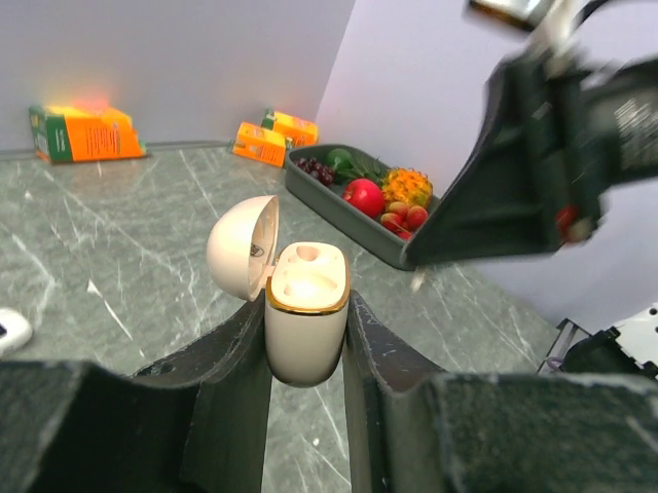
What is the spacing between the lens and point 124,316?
16.99 inches

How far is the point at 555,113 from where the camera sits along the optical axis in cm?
18.6

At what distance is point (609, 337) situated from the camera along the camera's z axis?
0.427m

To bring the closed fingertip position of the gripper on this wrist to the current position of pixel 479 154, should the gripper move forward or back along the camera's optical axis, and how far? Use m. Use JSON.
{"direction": "forward", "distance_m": 0.057}

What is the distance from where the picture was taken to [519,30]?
8.19 inches

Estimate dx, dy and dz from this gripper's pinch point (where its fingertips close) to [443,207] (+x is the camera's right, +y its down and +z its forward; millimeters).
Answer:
(71, -41, 78)

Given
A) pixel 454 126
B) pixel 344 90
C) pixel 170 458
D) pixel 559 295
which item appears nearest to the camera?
pixel 170 458

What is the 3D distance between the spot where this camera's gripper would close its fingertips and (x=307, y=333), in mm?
49

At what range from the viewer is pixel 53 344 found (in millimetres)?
381

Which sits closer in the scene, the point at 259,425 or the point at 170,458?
the point at 170,458

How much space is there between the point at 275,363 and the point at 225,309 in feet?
1.309

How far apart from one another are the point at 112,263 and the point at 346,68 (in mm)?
688

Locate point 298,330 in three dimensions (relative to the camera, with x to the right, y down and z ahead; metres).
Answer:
(-0.007, 0.020, 0.100)

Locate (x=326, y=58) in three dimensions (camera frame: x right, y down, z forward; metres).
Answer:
(-0.003, -0.440, 0.920)

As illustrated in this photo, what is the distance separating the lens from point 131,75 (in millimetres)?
672

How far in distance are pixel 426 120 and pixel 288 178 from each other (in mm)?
317

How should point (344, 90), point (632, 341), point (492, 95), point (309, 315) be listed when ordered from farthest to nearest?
point (344, 90)
point (632, 341)
point (492, 95)
point (309, 315)

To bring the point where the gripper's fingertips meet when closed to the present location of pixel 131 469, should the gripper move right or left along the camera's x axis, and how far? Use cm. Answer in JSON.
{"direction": "left", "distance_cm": 1.6}

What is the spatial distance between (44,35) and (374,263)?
0.590 metres

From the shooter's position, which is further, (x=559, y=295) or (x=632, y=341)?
(x=559, y=295)

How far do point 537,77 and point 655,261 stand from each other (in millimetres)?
637

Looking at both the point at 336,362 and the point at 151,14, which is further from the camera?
the point at 151,14

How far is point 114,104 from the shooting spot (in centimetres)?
68.5

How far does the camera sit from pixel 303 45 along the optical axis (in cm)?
86.2

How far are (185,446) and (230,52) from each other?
83.4 centimetres

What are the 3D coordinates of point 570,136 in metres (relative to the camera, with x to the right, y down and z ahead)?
(0.113, -0.053, 0.185)

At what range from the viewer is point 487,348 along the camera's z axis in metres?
0.600
